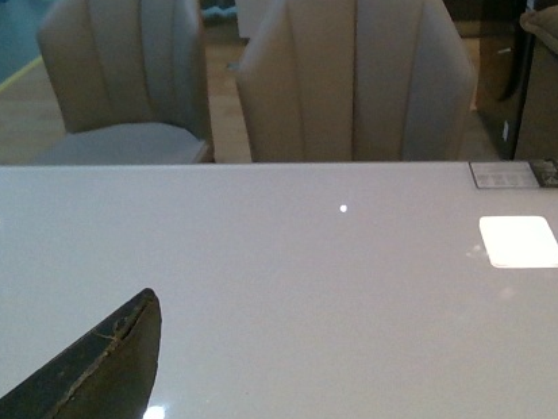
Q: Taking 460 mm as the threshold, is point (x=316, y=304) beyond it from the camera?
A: yes
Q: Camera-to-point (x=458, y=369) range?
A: 505 mm
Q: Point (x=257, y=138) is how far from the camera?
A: 991 mm
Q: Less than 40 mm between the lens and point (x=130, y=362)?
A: no
